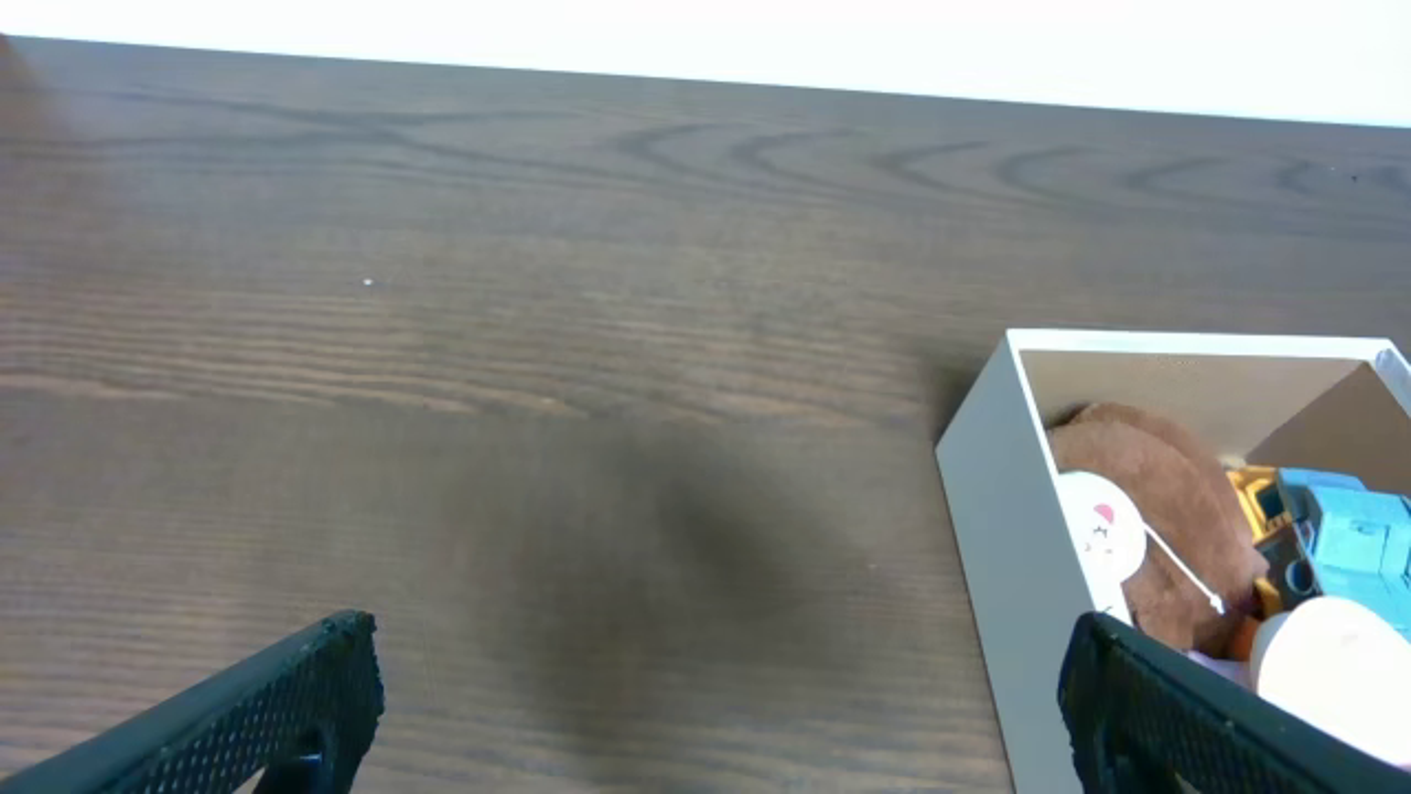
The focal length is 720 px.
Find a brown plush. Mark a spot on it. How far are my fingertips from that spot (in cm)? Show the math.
Where the fingertips would meet: pixel (704, 652), depth ~ 9.5 cm
Brown plush: pixel (1125, 444), depth ~ 30.3 cm
Ahead = object depth - fingertip depth = 30.3 - 9.5 = 20.8 cm
Right of the fingertips ~ 17.7 cm
Down from the fingertips ~ -1.4 cm
Straight-line distance = sqrt(ahead**2 + right**2 + down**2) = sqrt(20.8**2 + 17.7**2 + (-1.4)**2) = 27.3 cm
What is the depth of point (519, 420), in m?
0.39
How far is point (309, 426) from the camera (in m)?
0.38
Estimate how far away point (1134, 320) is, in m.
0.47
